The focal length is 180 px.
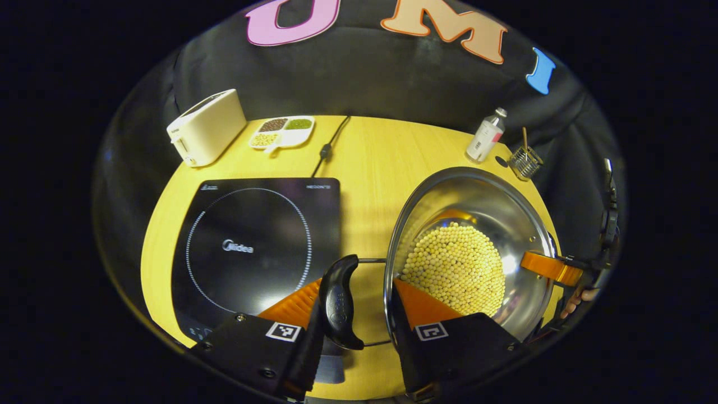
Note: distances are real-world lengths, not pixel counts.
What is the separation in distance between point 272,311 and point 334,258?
11.4 cm

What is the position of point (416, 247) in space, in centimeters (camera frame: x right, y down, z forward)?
(6.9, 5.9, 20.5)

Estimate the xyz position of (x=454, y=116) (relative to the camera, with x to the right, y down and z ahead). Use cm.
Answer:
(29.3, -30.6, 43.4)

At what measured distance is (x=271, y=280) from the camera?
0.167 m

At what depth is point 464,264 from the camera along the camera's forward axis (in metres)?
0.196

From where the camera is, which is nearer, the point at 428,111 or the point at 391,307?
the point at 391,307

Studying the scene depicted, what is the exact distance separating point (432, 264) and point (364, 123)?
42.3 centimetres

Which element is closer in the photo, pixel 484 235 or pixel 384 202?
pixel 484 235

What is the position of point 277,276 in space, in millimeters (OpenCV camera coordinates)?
(-92, 91, 171)

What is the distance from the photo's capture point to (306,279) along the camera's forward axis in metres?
0.173

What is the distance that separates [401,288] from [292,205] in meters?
0.177

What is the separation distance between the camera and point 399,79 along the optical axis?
344 mm

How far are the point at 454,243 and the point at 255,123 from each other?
0.601 m

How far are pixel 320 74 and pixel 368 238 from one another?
1.490 feet

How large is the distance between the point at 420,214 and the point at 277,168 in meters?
0.286

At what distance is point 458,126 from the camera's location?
46.3cm

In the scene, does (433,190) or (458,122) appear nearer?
(433,190)

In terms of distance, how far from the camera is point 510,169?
40.9 cm

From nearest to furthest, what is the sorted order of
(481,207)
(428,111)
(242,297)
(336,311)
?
1. (336,311)
2. (242,297)
3. (481,207)
4. (428,111)

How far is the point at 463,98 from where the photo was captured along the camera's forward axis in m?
0.364

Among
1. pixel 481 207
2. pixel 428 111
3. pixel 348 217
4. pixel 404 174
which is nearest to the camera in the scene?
pixel 481 207

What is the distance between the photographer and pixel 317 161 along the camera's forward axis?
13.54 inches

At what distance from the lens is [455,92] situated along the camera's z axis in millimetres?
353
